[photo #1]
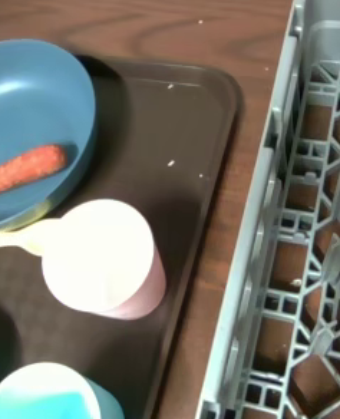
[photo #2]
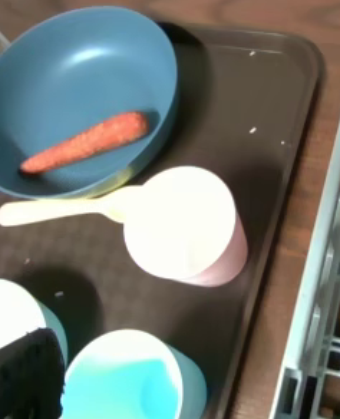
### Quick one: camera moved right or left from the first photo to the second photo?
left

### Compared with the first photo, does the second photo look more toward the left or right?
left

